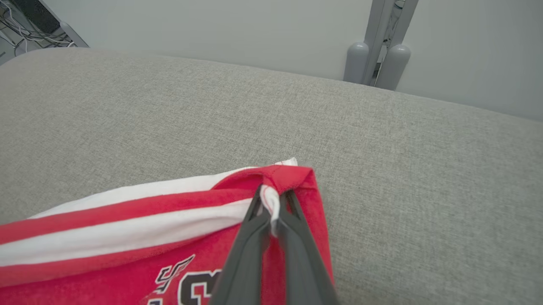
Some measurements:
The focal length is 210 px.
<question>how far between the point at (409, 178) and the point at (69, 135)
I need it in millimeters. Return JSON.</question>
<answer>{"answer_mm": 311}</answer>
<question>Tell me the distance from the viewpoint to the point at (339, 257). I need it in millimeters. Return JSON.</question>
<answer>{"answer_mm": 114}</answer>
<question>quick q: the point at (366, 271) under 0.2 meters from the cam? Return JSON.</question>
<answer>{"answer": true}</answer>
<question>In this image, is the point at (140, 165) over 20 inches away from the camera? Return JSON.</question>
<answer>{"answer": false}</answer>
